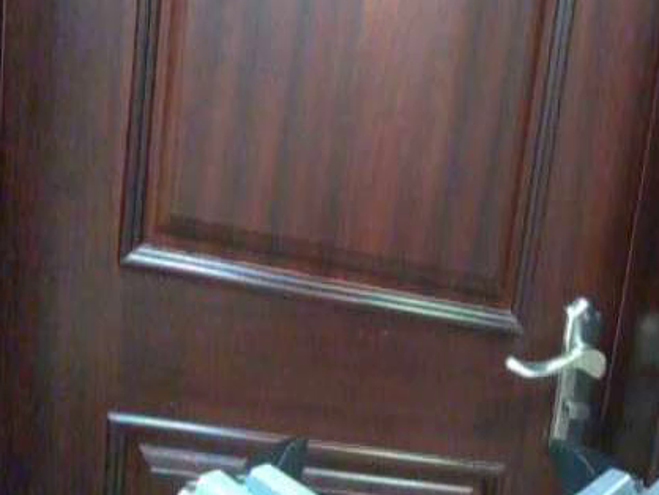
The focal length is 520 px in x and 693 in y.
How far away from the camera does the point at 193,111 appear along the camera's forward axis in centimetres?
56.1

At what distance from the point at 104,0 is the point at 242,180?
182mm

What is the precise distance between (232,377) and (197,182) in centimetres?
16.1

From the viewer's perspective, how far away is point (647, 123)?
54.3 cm

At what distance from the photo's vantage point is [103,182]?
0.565 metres

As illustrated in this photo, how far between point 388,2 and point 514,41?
0.141m

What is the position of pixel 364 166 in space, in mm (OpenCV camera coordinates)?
(41, -65, 559)

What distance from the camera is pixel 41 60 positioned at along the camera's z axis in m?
0.554

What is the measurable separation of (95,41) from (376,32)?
0.918ft

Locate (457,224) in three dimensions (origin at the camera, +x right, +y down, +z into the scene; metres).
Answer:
(0.145, -0.019, 0.560)

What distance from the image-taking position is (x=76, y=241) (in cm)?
56.9

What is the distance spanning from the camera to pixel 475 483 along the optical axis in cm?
57.9

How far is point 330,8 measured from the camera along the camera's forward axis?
21.65 inches

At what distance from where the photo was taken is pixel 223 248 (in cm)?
56.9

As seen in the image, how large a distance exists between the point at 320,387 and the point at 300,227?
13.4cm

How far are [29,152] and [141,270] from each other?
134 millimetres

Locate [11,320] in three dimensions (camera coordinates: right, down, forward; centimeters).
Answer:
(-31.9, 5.7, 57.2)

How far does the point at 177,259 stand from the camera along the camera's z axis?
0.569 metres
